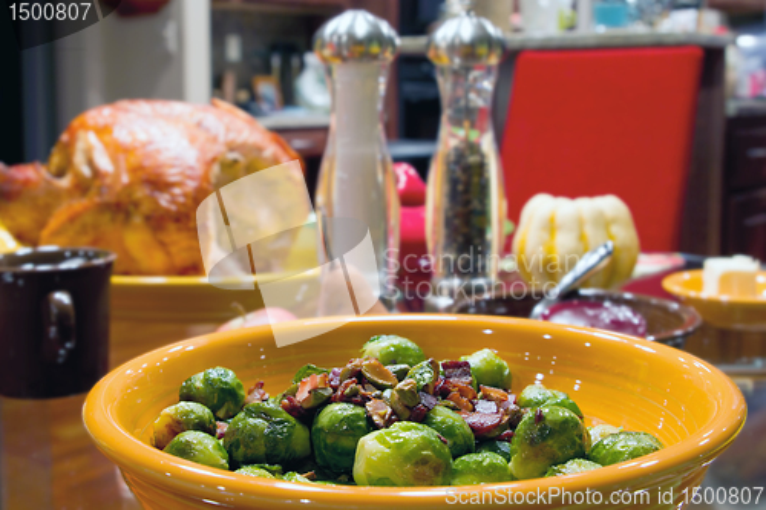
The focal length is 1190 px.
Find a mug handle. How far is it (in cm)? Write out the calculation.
Position in the image: (58, 326)
Edges: (58, 363), (60, 291)
Span in the image = sqrt((60 - 58)^2 + (363 - 291)^2) = 72 px
Physical span: about 5.6 cm
Distance = focal length * physical span / span in the image = 1190 * 5.6 / 72 = 92.6 cm
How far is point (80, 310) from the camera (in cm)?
92.9
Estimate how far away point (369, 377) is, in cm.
75.0
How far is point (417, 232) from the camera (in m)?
1.188
